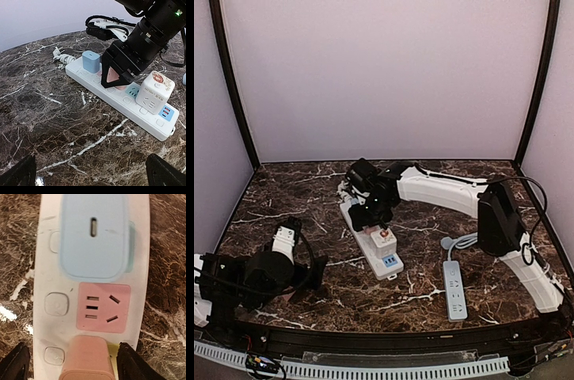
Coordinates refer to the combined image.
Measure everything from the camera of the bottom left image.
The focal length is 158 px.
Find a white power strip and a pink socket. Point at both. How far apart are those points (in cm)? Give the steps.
White power strip: at (48, 252), depth ~ 10.5 cm
Pink socket: at (102, 308), depth ~ 10.0 cm
Difference across the image ~ 5.1 cm
Depth difference = 10.5 - 10.0 = 0.5 cm
Straight-line distance = sqrt(difference across the image**2 + depth difference**2) = sqrt(5.1**2 + 0.5**2) = 5.1 cm
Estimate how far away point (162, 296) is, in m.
0.122
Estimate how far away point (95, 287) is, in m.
0.100
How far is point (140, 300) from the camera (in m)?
0.096
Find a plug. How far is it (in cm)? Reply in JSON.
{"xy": [85, 358], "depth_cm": 7.1}
